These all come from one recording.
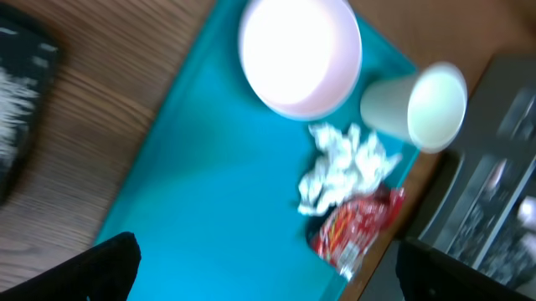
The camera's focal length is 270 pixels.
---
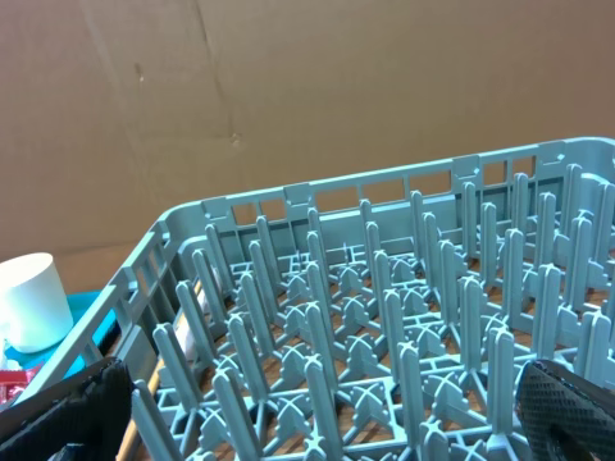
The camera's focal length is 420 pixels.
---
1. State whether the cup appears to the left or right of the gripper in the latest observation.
left
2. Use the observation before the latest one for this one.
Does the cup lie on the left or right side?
right
